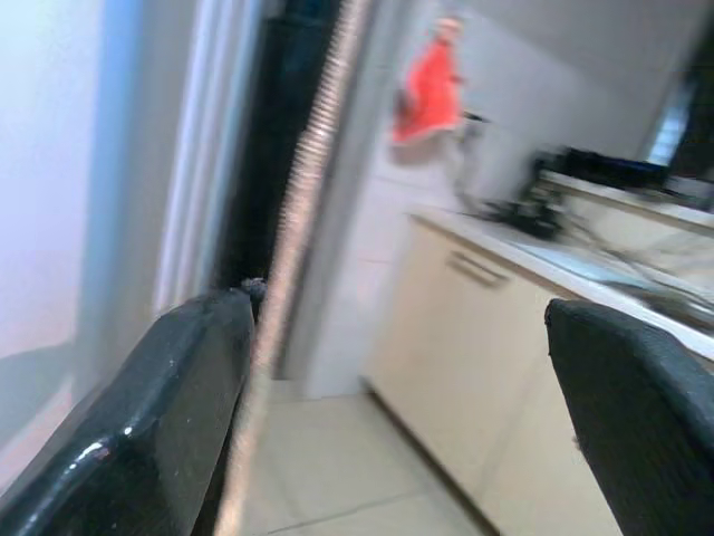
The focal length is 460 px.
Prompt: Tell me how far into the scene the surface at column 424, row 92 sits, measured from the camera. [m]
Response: 0.925 m.

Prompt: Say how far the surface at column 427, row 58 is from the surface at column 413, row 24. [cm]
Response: 7.1 cm.

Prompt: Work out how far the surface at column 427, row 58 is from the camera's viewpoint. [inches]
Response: 36.2 in.

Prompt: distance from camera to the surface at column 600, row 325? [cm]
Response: 8.2 cm.

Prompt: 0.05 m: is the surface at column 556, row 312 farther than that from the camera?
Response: Yep.

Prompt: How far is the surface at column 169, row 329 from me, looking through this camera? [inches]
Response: 2.9 in.

